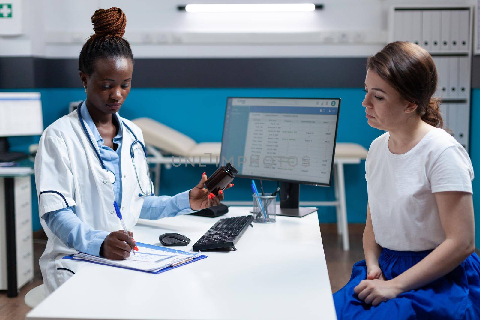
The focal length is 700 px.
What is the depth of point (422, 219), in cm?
174.6
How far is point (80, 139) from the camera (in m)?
1.914
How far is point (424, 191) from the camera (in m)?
1.737
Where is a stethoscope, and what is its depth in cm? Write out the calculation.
Location: (131, 156)
Edge pixels: (76, 112), (153, 193)
Apparent size = √((153 − 76)² + (193 − 112)²) = 112 px
Actual size ≈ 30.7 cm
Distance from the camera = focal length × actual size / apparent size = 700 × 30.7 / 112 = 191.9 cm
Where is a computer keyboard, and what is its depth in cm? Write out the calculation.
Location: (224, 233)
Edge pixels: (193, 250), (253, 218)
Apparent size = √((253 − 193)² + (250 − 218)²) = 68 px
Actual size ≈ 18.5 cm
Distance from the camera = focal length × actual size / apparent size = 700 × 18.5 / 68 = 190.4 cm
